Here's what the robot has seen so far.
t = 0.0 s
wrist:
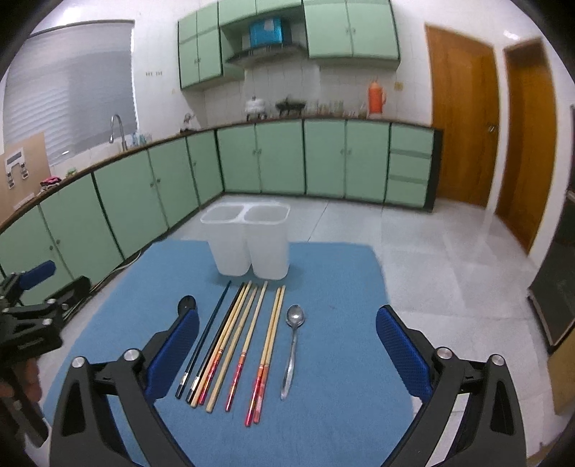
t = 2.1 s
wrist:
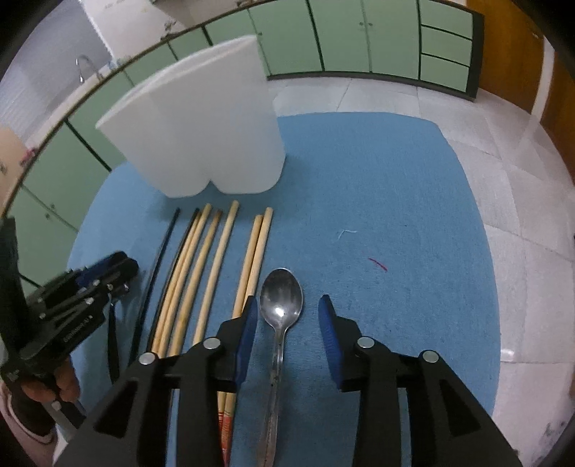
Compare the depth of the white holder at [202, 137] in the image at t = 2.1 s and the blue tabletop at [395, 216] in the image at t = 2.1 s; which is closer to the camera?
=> The closer one is the white holder.
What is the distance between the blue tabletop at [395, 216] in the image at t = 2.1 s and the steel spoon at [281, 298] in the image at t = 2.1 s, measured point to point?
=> About 10.2 centimetres.
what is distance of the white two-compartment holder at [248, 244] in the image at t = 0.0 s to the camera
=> Around 36.1 centimetres.
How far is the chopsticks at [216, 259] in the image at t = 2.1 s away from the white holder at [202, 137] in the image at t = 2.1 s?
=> Roughly 9.1 centimetres in a straight line.
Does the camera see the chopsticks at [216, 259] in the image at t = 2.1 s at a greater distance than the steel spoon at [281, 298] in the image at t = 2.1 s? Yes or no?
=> Yes
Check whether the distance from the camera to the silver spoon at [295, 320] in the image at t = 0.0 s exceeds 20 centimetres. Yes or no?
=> Yes
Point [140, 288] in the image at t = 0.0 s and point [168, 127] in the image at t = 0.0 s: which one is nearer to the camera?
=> Should be point [140, 288] in the image at t = 0.0 s.
